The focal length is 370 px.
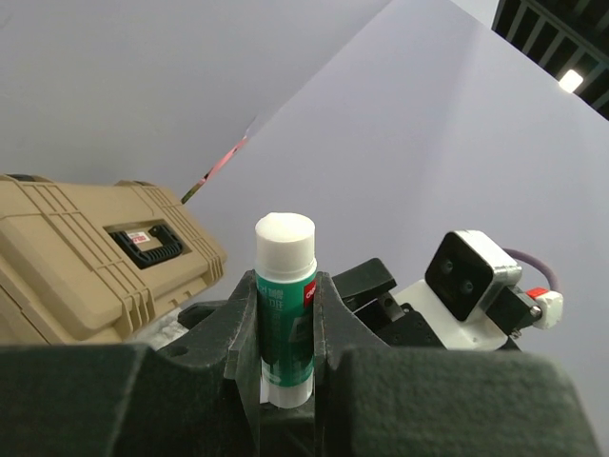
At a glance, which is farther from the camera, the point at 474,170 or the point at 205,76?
the point at 474,170

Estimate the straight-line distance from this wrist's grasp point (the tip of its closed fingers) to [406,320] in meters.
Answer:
0.098

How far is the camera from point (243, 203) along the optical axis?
0.933 meters

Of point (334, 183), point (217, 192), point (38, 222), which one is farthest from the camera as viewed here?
point (217, 192)

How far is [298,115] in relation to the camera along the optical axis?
2.964ft

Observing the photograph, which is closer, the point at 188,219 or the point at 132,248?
the point at 132,248

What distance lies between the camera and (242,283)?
12.7cm

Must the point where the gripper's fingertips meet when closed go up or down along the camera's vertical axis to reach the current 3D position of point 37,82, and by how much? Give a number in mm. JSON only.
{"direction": "up", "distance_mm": 229}

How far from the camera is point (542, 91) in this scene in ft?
2.426

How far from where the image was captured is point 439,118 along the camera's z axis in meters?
0.800

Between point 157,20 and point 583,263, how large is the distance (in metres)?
0.852

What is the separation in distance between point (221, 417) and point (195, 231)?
708 mm

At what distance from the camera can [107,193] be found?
0.570 meters

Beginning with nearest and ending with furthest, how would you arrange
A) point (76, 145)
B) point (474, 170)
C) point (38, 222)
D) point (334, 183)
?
point (38, 222)
point (76, 145)
point (474, 170)
point (334, 183)

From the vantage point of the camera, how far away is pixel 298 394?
140mm

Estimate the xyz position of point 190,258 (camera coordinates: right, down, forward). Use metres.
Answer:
(-0.201, 0.044, 0.640)

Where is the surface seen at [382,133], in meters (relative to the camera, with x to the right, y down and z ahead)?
(0.167, -0.223, 0.837)

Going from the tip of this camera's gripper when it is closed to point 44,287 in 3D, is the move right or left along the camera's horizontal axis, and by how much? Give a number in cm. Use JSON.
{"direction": "left", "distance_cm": 26.0}

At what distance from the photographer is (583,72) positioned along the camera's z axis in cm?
238.6

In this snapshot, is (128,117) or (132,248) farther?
(128,117)

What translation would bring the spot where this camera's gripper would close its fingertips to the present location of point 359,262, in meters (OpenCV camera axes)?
(0.121, 0.046, 0.684)

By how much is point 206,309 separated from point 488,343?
15.7 centimetres

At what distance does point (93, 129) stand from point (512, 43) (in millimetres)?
2936

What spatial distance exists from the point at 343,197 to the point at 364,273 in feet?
2.089

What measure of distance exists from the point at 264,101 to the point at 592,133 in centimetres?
68.3

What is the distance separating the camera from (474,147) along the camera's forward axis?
30.48 inches

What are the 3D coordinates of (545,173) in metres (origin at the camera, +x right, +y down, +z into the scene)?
(0.469, -0.117, 0.729)
